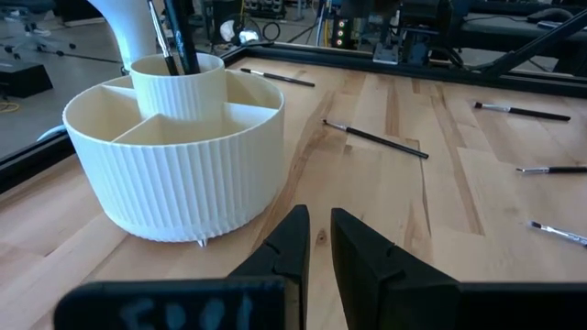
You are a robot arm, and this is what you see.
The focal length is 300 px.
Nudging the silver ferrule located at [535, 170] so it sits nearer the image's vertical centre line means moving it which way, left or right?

left

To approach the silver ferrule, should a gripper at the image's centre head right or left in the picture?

right

